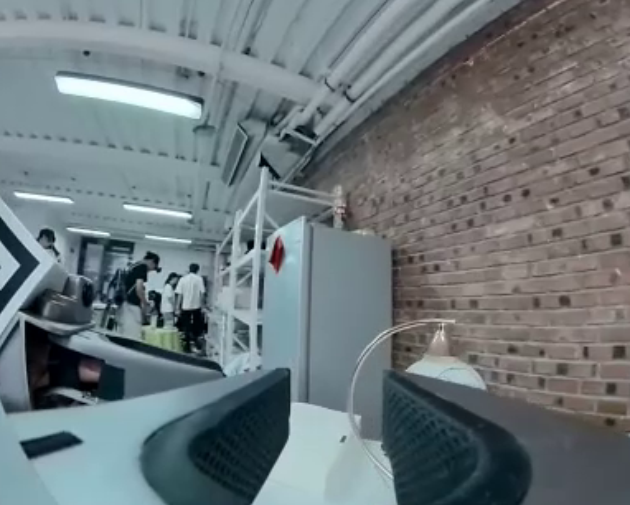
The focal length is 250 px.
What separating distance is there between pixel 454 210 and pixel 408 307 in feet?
1.826

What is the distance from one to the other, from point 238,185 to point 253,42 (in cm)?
195.4

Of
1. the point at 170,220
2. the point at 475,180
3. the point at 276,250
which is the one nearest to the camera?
the point at 475,180

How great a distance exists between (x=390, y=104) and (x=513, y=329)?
5.110ft

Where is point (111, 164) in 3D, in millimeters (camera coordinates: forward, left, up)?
(2860, 2858, 1215)

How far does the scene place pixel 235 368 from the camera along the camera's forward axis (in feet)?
5.525

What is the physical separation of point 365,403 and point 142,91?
2432 mm

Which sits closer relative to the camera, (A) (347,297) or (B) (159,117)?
(A) (347,297)

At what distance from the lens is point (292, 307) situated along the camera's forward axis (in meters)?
1.077

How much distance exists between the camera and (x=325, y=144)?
231.6 cm

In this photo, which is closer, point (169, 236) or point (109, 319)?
point (109, 319)

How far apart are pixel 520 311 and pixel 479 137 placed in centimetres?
78.7

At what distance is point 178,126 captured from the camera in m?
2.419

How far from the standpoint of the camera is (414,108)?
4.387ft

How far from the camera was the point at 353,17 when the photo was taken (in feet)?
4.124

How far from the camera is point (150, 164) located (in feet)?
9.812

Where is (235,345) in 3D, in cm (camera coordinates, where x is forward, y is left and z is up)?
(230.9, 78.5, -90.7)

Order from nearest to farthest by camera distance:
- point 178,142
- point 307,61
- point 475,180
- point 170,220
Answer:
point 475,180, point 307,61, point 178,142, point 170,220

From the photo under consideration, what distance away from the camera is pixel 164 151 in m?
2.875

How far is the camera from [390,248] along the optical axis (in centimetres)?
132.9

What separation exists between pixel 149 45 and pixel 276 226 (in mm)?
1566

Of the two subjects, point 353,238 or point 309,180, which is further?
point 309,180

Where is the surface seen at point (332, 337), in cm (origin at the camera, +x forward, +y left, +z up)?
(108.2, -7.5, -38.1)
